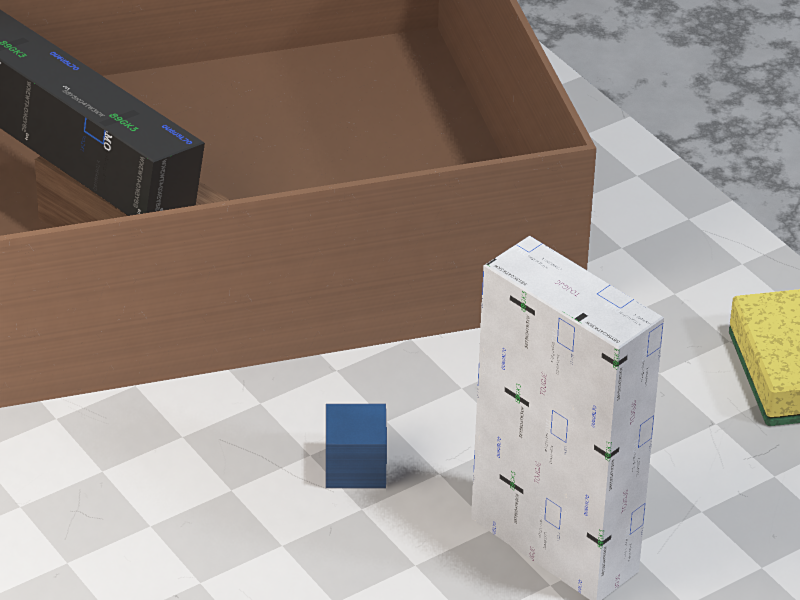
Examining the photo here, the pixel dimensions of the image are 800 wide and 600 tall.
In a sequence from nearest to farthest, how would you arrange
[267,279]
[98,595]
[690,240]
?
[98,595]
[267,279]
[690,240]

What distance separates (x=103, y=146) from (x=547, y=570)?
368 mm

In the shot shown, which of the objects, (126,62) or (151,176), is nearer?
(151,176)

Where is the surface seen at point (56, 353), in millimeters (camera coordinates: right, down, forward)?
(-193, 30, 1731)

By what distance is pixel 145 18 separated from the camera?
1967 mm

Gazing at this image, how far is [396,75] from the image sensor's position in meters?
1.994

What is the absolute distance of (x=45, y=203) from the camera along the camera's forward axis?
73.19 inches

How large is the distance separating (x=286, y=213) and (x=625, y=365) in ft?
0.862

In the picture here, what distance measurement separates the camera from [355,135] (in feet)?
6.376

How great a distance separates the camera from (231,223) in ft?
5.598

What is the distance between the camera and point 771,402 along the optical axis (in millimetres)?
1734

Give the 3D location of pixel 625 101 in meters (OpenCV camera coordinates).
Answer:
(0.237, -0.208, 3.240)

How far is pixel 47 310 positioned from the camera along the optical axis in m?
1.710

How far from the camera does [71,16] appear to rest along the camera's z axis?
1.951 meters

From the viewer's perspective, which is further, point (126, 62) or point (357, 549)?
point (126, 62)

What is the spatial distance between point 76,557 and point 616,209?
0.435 m

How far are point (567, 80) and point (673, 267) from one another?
0.648 ft
